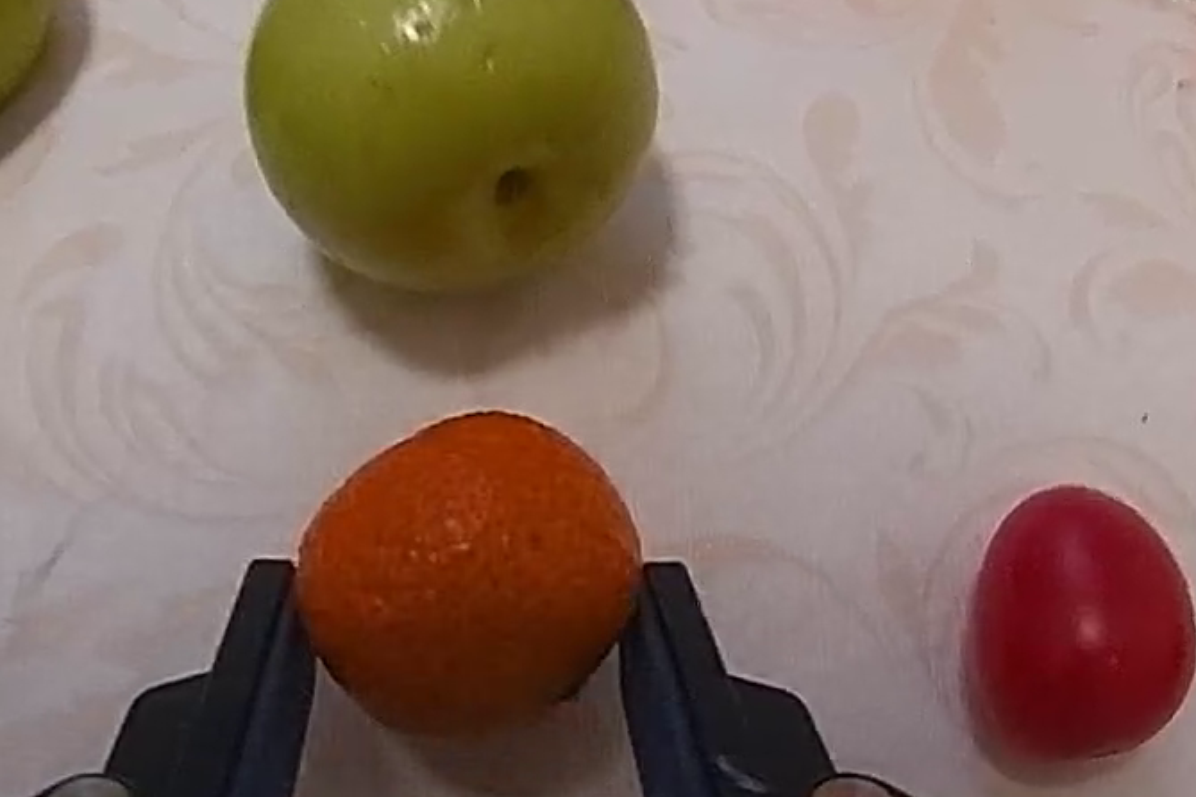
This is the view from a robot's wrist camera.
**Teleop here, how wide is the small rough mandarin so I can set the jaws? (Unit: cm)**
3.4 cm.

